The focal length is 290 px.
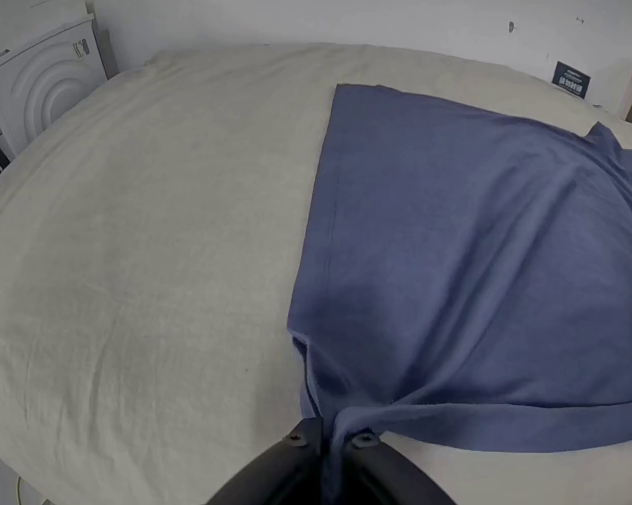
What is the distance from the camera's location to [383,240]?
20.3 centimetres

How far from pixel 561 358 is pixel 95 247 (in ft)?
1.25

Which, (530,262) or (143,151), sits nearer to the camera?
(530,262)

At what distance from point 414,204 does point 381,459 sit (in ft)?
0.65

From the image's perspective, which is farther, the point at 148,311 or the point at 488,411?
the point at 148,311

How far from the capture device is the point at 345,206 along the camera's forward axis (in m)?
0.23

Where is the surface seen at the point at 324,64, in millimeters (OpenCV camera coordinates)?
(13, -397, 538)

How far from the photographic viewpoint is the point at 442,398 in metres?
0.13

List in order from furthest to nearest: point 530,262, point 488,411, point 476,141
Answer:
point 476,141
point 530,262
point 488,411

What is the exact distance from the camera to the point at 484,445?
11.5cm

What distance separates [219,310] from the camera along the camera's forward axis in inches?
6.87

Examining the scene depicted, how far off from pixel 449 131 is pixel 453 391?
308mm

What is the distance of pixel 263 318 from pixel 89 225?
0.746ft

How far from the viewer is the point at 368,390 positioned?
135 mm

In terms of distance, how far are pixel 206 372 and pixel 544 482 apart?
0.21m

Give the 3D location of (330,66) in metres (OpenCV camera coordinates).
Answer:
(0.024, -0.391, 0.534)

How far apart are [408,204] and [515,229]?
0.09m

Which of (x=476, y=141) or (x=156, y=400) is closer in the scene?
(x=156, y=400)

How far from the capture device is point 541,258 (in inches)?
7.43

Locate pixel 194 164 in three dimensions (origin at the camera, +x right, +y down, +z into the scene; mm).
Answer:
(-130, -97, 289)

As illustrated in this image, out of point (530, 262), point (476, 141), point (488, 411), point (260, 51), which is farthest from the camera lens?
point (260, 51)

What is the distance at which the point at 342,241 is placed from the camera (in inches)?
8.05

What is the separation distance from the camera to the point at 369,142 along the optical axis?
295mm
